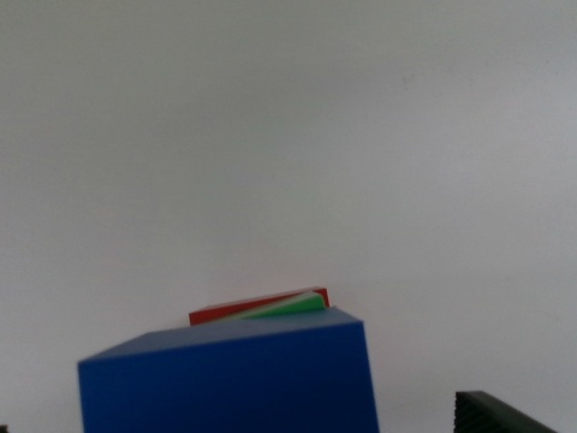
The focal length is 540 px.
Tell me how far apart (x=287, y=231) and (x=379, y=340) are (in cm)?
6.2

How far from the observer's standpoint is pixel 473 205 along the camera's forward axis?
231mm

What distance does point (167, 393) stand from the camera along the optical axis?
0.144 meters

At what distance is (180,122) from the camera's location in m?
0.252

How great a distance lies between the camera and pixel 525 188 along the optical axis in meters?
0.229

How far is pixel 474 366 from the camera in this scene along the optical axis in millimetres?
231

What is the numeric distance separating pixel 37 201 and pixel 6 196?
1.6cm

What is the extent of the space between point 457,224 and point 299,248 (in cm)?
6.9

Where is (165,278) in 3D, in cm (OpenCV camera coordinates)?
(-5.6, 2.8, 24.9)

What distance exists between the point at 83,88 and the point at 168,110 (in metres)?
0.043

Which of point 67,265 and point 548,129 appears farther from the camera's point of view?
point 67,265

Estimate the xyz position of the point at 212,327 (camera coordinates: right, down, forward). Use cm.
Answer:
(-2.8, 4.1, 19.8)

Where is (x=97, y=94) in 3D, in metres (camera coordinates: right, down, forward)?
(-0.089, -0.057, 0.257)

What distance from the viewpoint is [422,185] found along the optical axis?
0.768 ft

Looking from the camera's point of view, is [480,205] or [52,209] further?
[52,209]

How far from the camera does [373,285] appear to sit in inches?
9.31

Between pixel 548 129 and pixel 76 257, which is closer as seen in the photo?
pixel 548 129

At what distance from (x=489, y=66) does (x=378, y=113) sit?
0.164 feet

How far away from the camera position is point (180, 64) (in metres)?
0.253

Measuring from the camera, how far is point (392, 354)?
23.5cm

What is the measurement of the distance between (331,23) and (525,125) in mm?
94
